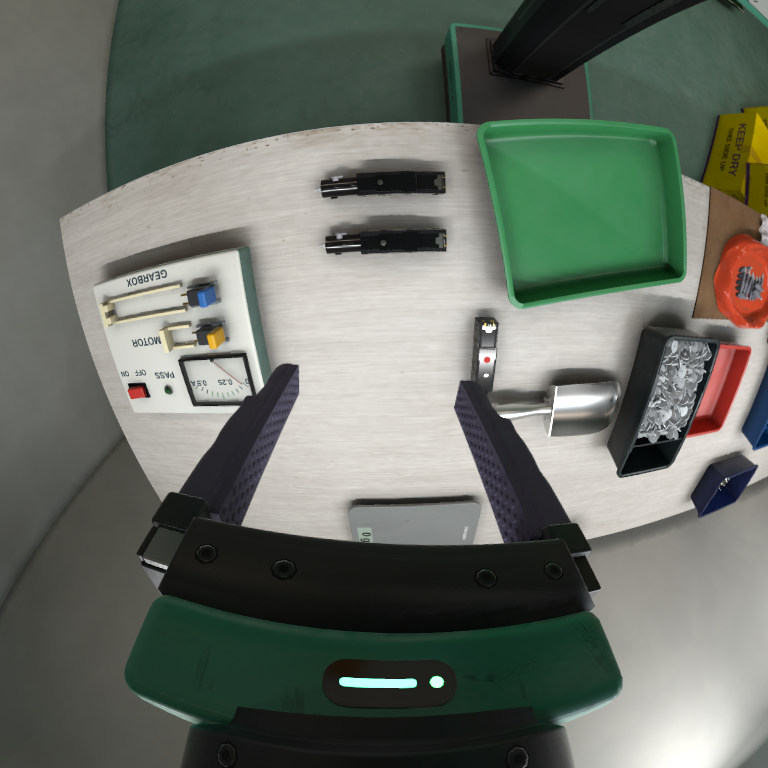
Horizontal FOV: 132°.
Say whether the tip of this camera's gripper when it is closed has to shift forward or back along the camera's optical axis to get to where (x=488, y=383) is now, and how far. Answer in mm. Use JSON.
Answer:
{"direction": "forward", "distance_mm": 213}

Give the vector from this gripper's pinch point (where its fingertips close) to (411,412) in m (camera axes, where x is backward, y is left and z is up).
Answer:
(-0.266, -0.039, -0.036)

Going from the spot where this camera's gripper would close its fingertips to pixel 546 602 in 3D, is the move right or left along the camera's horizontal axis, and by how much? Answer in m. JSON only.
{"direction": "right", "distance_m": 0.033}

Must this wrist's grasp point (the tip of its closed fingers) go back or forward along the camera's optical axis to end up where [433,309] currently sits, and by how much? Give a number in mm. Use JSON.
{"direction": "forward", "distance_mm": 199}

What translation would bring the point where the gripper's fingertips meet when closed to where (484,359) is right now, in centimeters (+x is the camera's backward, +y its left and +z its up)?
(-19.8, -11.7, 2.9)

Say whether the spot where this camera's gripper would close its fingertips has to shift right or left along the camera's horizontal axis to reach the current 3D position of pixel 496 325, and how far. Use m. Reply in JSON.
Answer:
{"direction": "right", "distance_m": 0.127}

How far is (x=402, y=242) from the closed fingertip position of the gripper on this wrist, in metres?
0.199

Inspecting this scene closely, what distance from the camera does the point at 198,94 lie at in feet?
2.353

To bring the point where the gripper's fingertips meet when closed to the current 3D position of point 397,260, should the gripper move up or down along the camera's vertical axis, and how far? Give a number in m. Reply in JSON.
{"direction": "up", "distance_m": 0.134}

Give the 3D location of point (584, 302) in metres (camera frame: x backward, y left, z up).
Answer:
(-0.353, -0.248, 0.101)

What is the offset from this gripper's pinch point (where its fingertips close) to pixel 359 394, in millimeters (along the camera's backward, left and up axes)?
(-254, 28, -12)

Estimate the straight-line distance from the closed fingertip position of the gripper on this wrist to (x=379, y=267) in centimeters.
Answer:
21.8

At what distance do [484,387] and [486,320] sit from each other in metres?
0.080

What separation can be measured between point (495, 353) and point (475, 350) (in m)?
0.024

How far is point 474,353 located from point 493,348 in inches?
1.06

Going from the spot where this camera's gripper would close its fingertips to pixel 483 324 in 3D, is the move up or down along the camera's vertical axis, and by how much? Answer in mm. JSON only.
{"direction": "up", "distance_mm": 67}

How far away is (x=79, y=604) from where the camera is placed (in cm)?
44.2

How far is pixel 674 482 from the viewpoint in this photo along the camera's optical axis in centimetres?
52.1

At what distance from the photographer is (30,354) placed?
0.615 meters

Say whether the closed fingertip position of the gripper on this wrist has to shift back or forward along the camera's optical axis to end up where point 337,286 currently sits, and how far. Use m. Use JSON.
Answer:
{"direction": "forward", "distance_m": 0.188}
